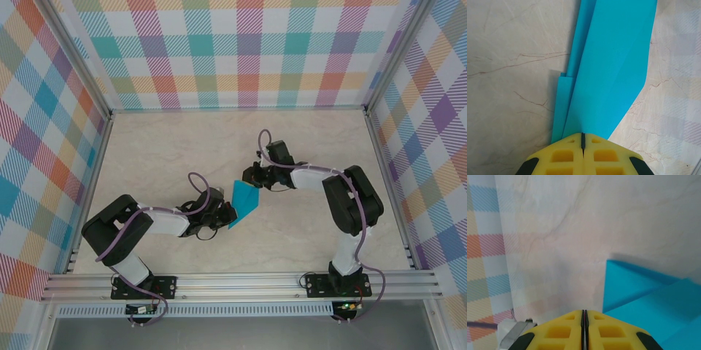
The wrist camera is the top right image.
Camera-to-paper plane at pixel (611, 68) range? Answer in a sentence.
The estimated depth of the paper plane at pixel (611, 68) from the camera is 100 millimetres.

Depth estimate for the spot at (583, 134), please. Answer in a sentence.
The spot at (583, 134) has a depth from the camera of 88 millimetres.

Please determine how far apart the spot at (536, 72) and the paper plane at pixel (611, 68) are. Answer in a sentence.
Going straight from the spot at (536, 72) to the paper plane at pixel (611, 68) covers 53 millimetres.

If I'm looking through this camera, how far away is the spot at (563, 141)? Answer in a sentence.
Relative to the camera, the spot at (563, 141) sits at a depth of 78 millimetres.

What's the z-distance of the spot at (536, 72) from the camera? Answer in a sentence.
In camera coordinates, the spot at (536, 72) has a depth of 71 millimetres.

closest to cam between the spot at (541, 37) and the spot at (658, 59)? Answer in a sentence.
Comparing the spot at (541, 37) and the spot at (658, 59), the smaller distance from the camera belongs to the spot at (541, 37).

Can you tell if the spot at (534, 134) is more than 100 millimetres away from the camera?
no

